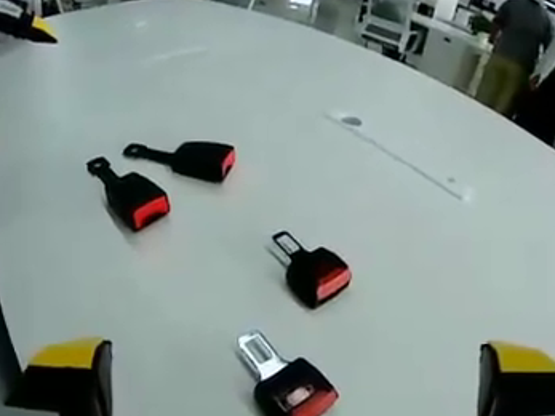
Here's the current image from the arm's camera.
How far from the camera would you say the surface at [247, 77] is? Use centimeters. Approximately 72 centimeters.
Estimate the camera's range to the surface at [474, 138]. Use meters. Approximately 0.68 meters.
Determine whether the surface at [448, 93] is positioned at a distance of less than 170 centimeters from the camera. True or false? True.
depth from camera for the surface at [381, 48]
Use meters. Roughly 2.66 meters.
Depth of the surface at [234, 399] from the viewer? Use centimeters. Estimated at 23 centimeters.
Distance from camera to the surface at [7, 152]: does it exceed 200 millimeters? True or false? True.
